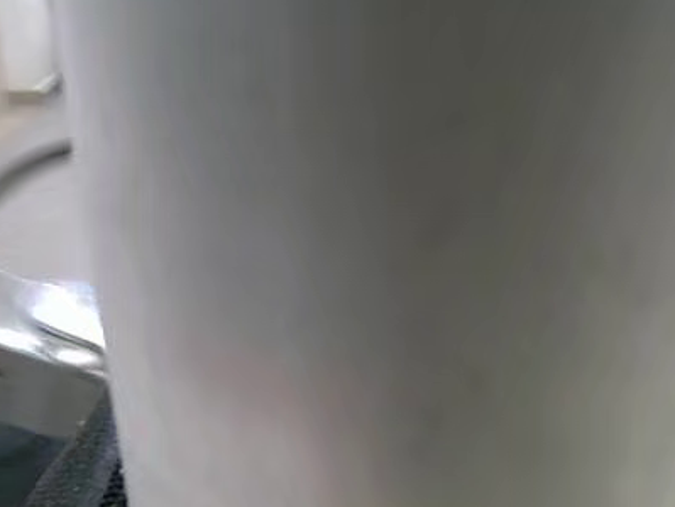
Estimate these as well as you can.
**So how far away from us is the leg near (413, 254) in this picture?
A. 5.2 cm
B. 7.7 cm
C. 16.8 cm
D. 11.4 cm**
A

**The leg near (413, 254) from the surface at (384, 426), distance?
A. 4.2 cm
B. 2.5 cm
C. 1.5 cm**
C

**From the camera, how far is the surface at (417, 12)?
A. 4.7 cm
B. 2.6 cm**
A

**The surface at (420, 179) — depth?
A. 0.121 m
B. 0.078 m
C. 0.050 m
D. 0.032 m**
C

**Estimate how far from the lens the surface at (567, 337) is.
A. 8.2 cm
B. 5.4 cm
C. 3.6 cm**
B

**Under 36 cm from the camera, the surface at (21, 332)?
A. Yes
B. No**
A

